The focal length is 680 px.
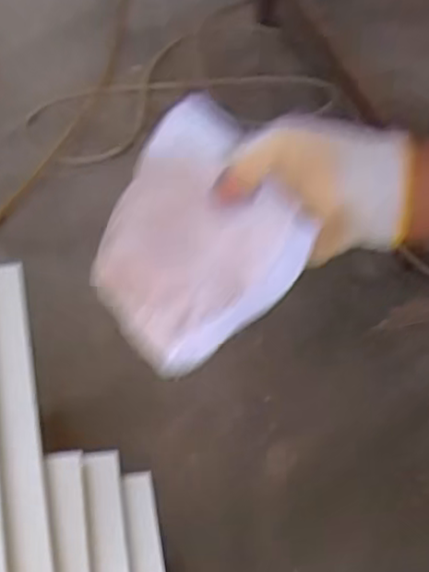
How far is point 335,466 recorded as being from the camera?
956 millimetres

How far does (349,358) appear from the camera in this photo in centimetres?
110.6

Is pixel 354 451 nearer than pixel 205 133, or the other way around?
pixel 205 133

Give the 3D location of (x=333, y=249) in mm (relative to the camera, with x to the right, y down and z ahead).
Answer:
(82, -22, 485)

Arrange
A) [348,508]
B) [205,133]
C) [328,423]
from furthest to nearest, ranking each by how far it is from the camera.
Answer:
1. [328,423]
2. [348,508]
3. [205,133]

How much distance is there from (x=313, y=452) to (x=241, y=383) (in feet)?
0.482

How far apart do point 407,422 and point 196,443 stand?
32.0 centimetres

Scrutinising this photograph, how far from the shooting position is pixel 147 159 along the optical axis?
1.698 feet

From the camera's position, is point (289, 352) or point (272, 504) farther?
point (289, 352)

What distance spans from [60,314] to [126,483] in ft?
1.660

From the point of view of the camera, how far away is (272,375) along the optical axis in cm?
103.5

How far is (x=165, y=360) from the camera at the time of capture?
480 millimetres

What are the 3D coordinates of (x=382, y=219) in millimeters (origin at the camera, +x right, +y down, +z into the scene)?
(112, -42, 479)

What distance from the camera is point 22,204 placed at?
1.253 m

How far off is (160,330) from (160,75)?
125.0cm

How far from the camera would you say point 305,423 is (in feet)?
3.327

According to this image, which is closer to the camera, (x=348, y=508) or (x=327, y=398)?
(x=348, y=508)

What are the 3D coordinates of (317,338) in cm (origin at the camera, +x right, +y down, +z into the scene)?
(16.5, 8.7, 109.8)

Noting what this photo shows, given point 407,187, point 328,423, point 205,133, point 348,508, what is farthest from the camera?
point 328,423

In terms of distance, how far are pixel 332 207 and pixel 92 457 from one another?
0.423 metres

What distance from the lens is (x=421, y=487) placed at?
0.908 metres

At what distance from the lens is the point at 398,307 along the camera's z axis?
1.179 m

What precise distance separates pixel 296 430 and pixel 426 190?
1.983 ft
